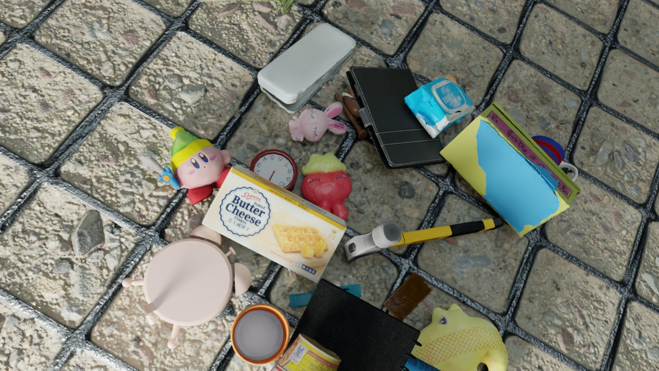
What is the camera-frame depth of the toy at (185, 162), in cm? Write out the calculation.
Edges: (139, 155), (202, 200)
Real span across the view ≈ 13.0 cm
Apparent span = √((202 − 139)² + (200 − 155)²) = 77 px
Focal length ≈ 470 px
Distance = focal length × real span ÷ apparent span = 470 × 13.0 ÷ 77 = 79.4 cm
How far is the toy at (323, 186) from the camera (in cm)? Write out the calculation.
Edges: (327, 152), (328, 211)
Real span across the view ≈ 10.3 cm
Apparent span = √((328 − 327)² + (211 − 152)²) = 59 px
Distance = focal length × real span ÷ apparent span = 470 × 10.3 ÷ 59 = 82.1 cm
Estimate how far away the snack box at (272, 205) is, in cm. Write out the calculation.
Edges: (217, 192), (333, 253)
Real span across the view ≈ 21.0 cm
Apparent span = √((333 − 217)² + (253 − 192)²) = 131 px
Distance = focal length × real span ÷ apparent span = 470 × 21.0 ÷ 131 = 75.3 cm
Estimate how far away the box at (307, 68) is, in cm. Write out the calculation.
Edges: (269, 98), (340, 30)
Real span across the view ≈ 18.7 cm
Apparent span = √((340 − 269)² + (98 − 30)²) = 98 px
Distance = focal length × real span ÷ apparent span = 470 × 18.7 ÷ 98 = 89.7 cm
